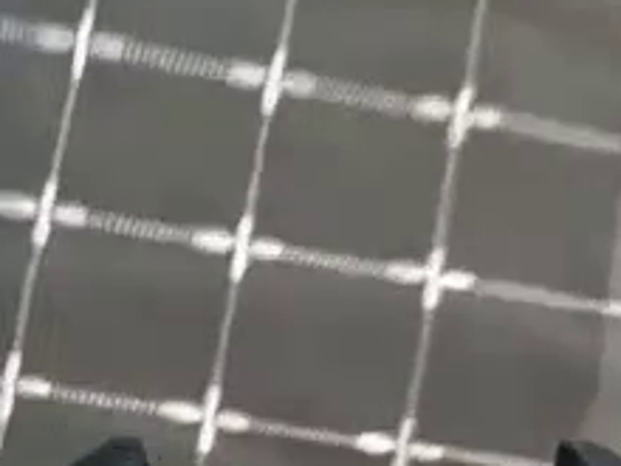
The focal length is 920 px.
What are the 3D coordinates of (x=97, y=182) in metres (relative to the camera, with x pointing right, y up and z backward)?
(-0.037, 0.008, -0.160)

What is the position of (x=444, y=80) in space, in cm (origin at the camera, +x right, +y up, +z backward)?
(2.4, 2.7, -16.9)

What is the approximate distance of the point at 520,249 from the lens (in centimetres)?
16.5

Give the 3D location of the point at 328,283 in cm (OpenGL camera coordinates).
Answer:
(0.3, -0.9, -16.1)

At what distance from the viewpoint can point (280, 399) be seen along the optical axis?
15.6 centimetres

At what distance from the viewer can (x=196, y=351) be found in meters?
0.156

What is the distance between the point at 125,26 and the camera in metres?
0.165

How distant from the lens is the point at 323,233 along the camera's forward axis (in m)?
0.162

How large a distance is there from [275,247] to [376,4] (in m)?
0.048

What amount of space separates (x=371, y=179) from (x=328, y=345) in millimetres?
31

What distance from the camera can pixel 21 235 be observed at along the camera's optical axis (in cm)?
15.7

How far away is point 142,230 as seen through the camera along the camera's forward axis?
0.159m

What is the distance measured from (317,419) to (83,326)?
0.043 metres

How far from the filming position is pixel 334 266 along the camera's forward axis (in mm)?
161

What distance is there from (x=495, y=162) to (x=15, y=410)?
0.095 m

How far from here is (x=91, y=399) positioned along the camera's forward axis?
0.503 ft

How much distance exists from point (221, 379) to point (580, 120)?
8.0 cm
